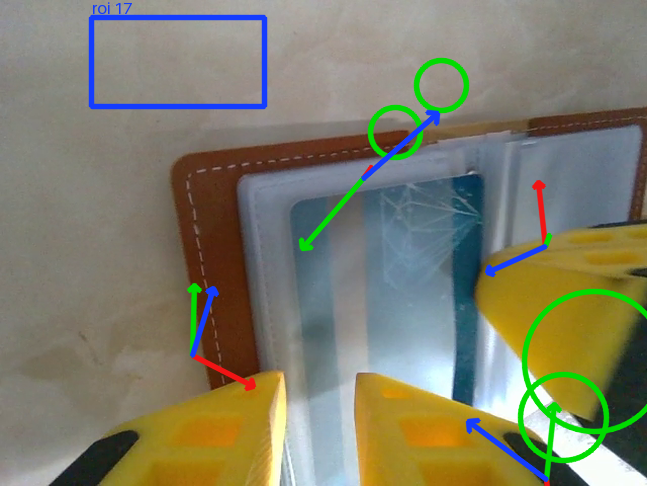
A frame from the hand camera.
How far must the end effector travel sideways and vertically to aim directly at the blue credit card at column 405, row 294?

Adjust 2.2 centimeters to the right and 1.4 centimeters up.

